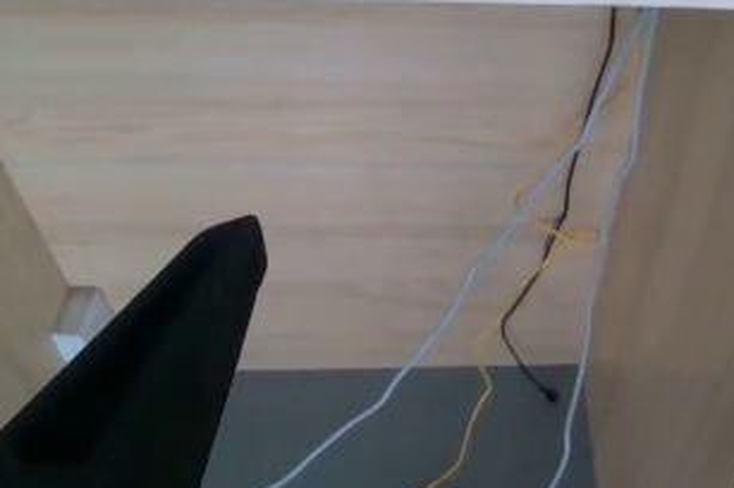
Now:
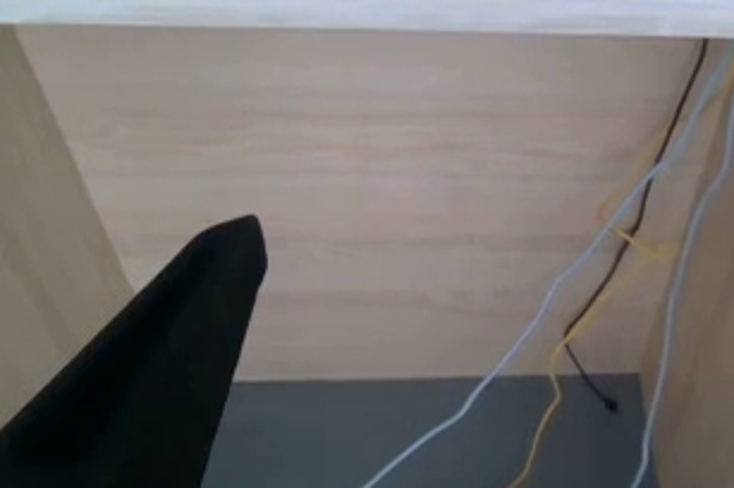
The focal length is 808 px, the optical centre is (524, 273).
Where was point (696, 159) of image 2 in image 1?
[615, 147]
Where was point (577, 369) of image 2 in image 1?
[515, 360]
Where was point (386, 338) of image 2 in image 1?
[322, 327]
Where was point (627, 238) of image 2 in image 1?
[549, 227]
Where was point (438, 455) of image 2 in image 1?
[374, 444]
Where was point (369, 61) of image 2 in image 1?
[278, 46]
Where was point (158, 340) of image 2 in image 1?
on the gripper
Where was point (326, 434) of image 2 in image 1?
[263, 422]
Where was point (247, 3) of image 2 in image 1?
out of view
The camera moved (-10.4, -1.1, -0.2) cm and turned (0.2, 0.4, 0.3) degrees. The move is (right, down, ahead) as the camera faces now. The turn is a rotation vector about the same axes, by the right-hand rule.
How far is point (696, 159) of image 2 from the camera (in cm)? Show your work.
Same point in image 1: (615, 147)
Lens distortion: small
With the camera's turn undone = (615, 147) rotated by (-0.2, -0.4, -0.3) degrees = (609, 150)
Shift in x = 609 - 696 = -87 px
Pixels from centre = 609 - 524 = 85 px
Depth = (focal length · move right - pixels from centre · move ahead) / shift = (808 · (-10.4) - 85 · (-0.2)) / (-87) = (-8403.2 - (-17)) / (-87) = -8386.2 / (-87) = 96.4 cm
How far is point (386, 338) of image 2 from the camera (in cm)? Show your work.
Same point in image 1: (322, 327)
Lens distortion: small
With the camera's turn undone = (322, 327) rotated by (-0.2, -0.4, -0.3) degrees = (316, 331)
Shift in x = 316 - 386 = -70 px
Pixels from centre = 316 - 524 = -208 px
Depth = (focal length · move right - pixels from centre · move ahead) / shift = (808 · (-10.4) - (-208) · (-0.2)) / (-70) = (-8403.2 - 41.6) / (-70) = -8444.8 / (-70) = 120.6 cm
